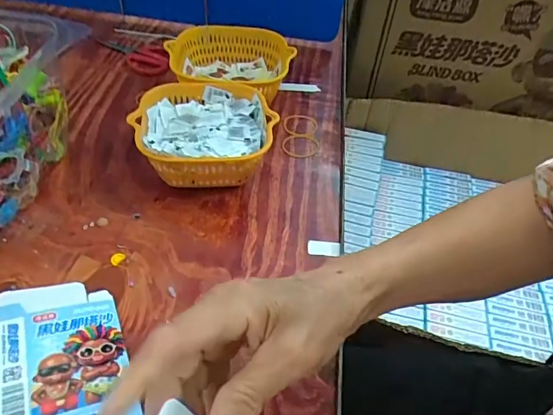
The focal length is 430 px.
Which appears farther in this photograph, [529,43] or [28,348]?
[529,43]

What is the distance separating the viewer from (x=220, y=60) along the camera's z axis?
61.7cm

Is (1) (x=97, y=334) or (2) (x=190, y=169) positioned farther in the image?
(2) (x=190, y=169)

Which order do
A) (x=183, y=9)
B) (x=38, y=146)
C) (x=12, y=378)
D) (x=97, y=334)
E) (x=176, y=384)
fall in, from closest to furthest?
(x=176, y=384)
(x=12, y=378)
(x=97, y=334)
(x=38, y=146)
(x=183, y=9)

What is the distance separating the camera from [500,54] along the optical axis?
773mm

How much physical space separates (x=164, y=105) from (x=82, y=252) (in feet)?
0.62

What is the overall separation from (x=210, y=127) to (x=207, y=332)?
0.31 m

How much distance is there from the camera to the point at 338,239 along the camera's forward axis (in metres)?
0.43

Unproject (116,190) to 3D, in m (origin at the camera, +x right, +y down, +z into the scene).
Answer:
(-0.168, -0.018, 0.456)

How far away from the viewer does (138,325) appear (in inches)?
13.85

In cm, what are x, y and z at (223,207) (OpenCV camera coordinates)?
(-5.4, 0.0, 44.8)

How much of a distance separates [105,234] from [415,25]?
0.63m

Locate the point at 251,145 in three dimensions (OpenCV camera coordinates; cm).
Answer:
(-2.6, -6.4, 45.0)

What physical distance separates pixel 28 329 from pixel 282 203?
25.1 centimetres

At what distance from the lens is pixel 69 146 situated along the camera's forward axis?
490mm

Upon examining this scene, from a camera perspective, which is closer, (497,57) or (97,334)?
(97,334)

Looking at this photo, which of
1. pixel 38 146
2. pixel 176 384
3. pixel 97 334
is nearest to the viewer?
pixel 176 384

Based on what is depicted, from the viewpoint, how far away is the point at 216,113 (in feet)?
1.62

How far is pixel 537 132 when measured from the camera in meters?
0.84

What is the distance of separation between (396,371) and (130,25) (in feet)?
2.10

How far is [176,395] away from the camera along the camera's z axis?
21.6cm

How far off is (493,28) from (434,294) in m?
0.63

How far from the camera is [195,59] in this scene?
0.60 meters
